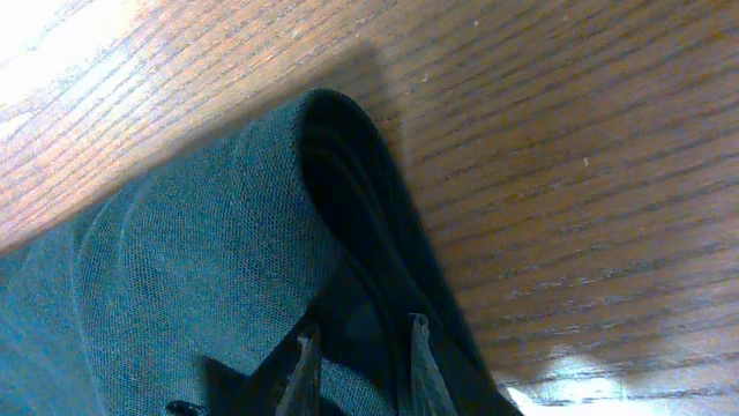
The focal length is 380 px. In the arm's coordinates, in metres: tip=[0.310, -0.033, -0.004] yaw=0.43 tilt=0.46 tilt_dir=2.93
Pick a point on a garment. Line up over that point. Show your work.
Garment: at (180, 275)
Going straight down, the gripper lands at: (365, 344)
Offset right in the image: about -0.051 m
Offset up in the image: about 0.014 m
Image right, in the arm's axes = (cos(yaw), sin(yaw)) = (cos(0.43), sin(0.43)) = (0.909, 0.417)
Image up, in the arm's axes = (-sin(yaw), cos(yaw)) = (-0.417, 0.909)
Move = offset right * image right + offset up * image up = -0.051 * (0.909, 0.417) + 0.014 * (-0.417, 0.909) = (-0.052, -0.009) m
Target = tip + move = (0.310, -0.033) + (-0.052, -0.009) = (0.258, -0.042) m
Distance to move = sqrt((-0.052)^2 + (-0.009)^2) = 0.053 m
Already lined up (within 0.02 m)? 0.053 >= 0.02, so no
